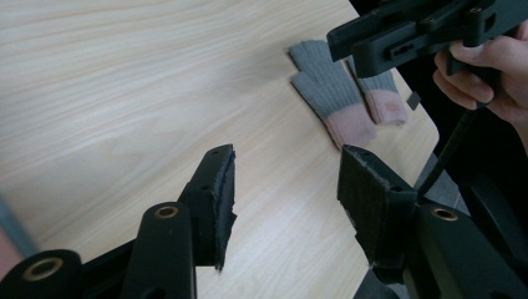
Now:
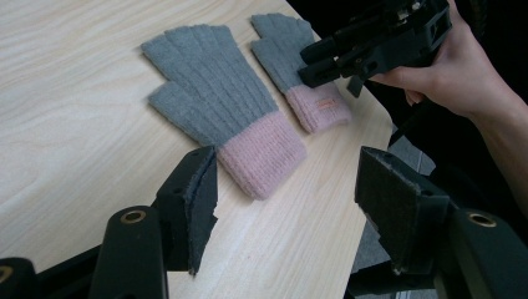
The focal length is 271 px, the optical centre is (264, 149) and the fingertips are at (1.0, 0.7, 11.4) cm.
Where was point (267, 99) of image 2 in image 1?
[355, 94]
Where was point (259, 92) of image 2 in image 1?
[350, 89]
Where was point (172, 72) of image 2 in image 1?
[303, 66]
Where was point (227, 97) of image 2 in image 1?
[333, 88]
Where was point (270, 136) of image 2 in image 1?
[356, 117]
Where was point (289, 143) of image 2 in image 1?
[367, 124]
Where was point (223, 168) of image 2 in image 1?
[326, 129]
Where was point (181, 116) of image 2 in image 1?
[307, 92]
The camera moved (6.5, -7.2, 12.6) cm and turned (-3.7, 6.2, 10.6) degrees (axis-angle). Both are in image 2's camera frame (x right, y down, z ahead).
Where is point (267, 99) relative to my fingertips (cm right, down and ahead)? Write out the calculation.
Same point in image 1: (355, 94)
Lens distortion: small
Corrected for the turn = (355, 94) rotated by (3.7, -6.2, -10.6) degrees = (312, 64)
Shift in x = 312 − 267 = 45 px
Pixels from centre = 312 − 264 = 48 px
Depth = (focal length × move right − pixels from centre × move ahead) ÷ shift = (271 × 6.5 − 48 × 12.6) ÷ 45 = (1761.5 − 604.8) ÷ 45 = 1156.7 ÷ 45 = 25.7 cm
Right of the camera = (x − centre x) × depth ÷ focal length = (267 − 264) × 25.7 ÷ 271 = 0.3 cm
Down from the camera = (y − centre y) × depth ÷ focal length = (99 − 149) × 25.7 ÷ 271 = -4.7 cm
From the fingertips = (right, down, depth) − fingertips = (0.3, -4.7, 25.7) − (1.0, 0.7, 11.4) = (-0.7, -5.4, 14.3) cm
Would closing now pinch that exact spot? no
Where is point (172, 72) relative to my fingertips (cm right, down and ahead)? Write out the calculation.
Same point in image 1: (303, 66)
Lens distortion: small
Corrected for the turn = (303, 66) rotated by (3.7, -6.2, -10.6) degrees = (256, 44)
Shift in x = 256 − 172 = 84 px
Pixels from centre = 256 − 264 = -8 px
Depth = (focal length × move right − pixels from centre × move ahead) ÷ shift = (271 × 6.5 − (-8) × 12.6) ÷ 84 = (1761.5 − (-100.8)) ÷ 84 = 1862.3 ÷ 84 = 22.2 cm
Right of the camera = (x − centre x) × depth ÷ focal length = (172 − 264) × 22.2 ÷ 271 = -7.5 cm
Down from the camera = (y − centre y) × depth ÷ focal length = (72 − 149) × 22.2 ÷ 271 = -6.3 cm
From the fingertips = (right, down, depth) − fingertips = (-7.5, -6.3, 22.2) − (1.0, 0.7, 11.4) = (-8.5, -7.0, 10.8) cm
Would closing now pinch that exact spot? no
